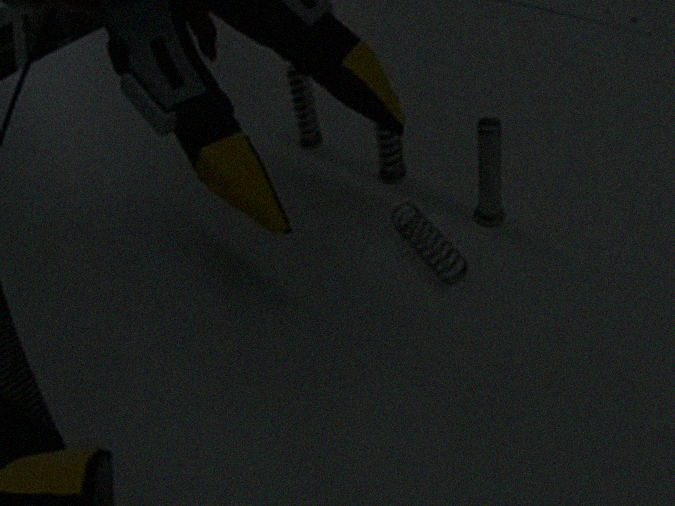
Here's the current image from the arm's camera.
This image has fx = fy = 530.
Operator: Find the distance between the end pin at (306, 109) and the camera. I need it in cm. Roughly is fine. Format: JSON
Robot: {"estimate_cm": 35}
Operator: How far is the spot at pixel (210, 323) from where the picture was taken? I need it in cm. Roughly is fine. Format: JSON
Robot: {"estimate_cm": 26}
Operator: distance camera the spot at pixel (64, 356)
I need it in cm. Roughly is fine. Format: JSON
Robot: {"estimate_cm": 26}
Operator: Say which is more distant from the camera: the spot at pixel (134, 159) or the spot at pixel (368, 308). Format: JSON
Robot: {"estimate": "spot at pixel (134, 159)"}
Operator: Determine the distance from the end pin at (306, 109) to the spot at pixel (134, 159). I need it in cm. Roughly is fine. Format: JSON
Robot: {"estimate_cm": 15}
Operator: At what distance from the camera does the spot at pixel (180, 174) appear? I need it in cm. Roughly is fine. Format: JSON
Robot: {"estimate_cm": 37}
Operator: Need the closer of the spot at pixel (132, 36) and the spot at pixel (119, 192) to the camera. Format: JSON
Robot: {"estimate": "spot at pixel (132, 36)"}
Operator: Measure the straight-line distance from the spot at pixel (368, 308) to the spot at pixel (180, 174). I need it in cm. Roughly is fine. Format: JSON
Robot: {"estimate_cm": 19}
